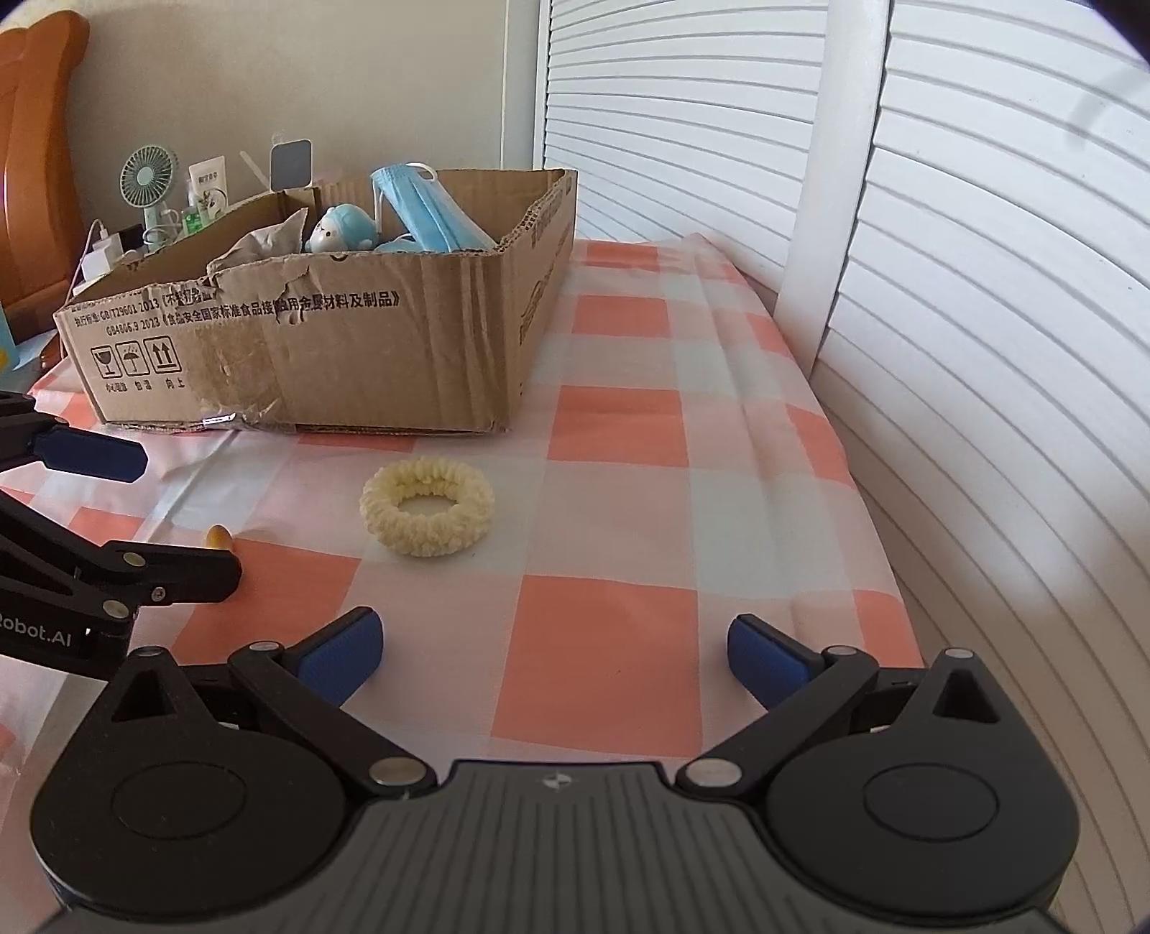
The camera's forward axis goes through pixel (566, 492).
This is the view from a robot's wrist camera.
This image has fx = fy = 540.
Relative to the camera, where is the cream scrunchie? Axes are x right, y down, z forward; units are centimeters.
(-4.1, 1.4, 16.8)
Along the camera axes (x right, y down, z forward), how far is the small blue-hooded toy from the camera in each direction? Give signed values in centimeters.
(-14.6, -18.2, 31.6)
